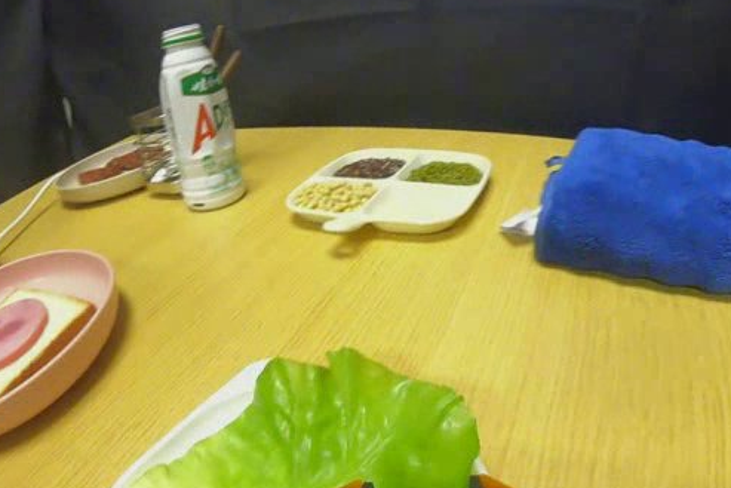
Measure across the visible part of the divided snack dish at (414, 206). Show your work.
True span: about 17.7 cm
Edges: (292, 190), (484, 190)
Apparent span = 484 - 292 = 192 px
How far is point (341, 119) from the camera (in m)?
0.740
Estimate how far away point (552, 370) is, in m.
0.239
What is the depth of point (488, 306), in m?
0.291
